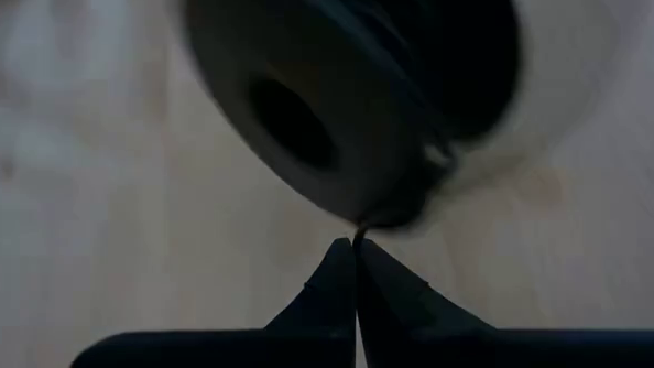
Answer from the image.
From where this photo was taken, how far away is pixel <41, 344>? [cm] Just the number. 19.2
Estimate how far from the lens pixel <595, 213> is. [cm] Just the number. 12.8
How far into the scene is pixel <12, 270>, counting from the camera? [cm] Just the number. 22.1
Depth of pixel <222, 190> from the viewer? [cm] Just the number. 18.8
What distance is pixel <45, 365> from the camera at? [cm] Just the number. 18.5
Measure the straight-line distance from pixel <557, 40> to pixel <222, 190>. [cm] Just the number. 17.2
